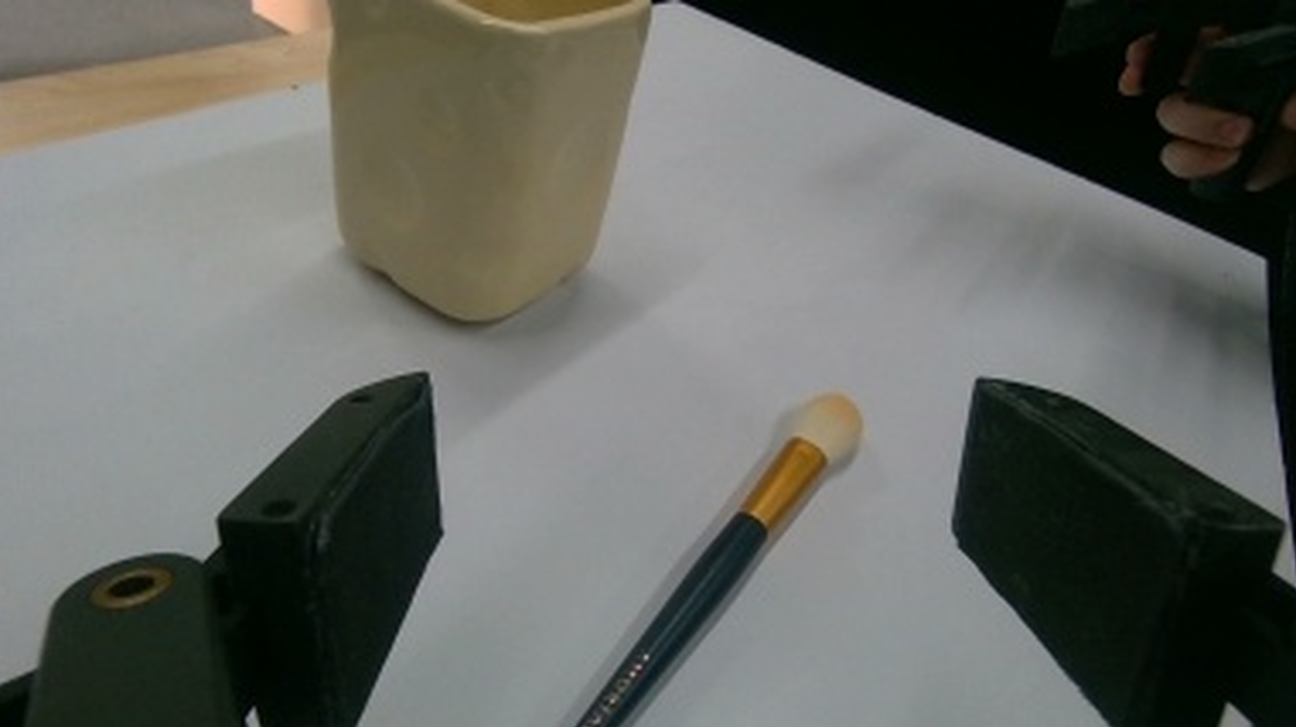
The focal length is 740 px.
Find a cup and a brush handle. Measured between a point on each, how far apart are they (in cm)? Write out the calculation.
Cup: pixel (482, 87), depth ≈ 20.9 cm
Brush handle: pixel (721, 568), depth ≈ 21.1 cm
Gap across the image ≈ 15.2 cm
Depth gap = 21.1 - 20.9 = 0.2 cm
Straight-line distance = √(gap across the image² + depth gap²) = √(15.2² + 0.2²) = 15.2 cm
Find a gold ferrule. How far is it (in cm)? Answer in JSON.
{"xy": [796, 469], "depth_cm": 24.7}
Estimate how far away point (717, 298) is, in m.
0.33
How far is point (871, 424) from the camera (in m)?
0.29
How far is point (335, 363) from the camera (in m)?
0.25
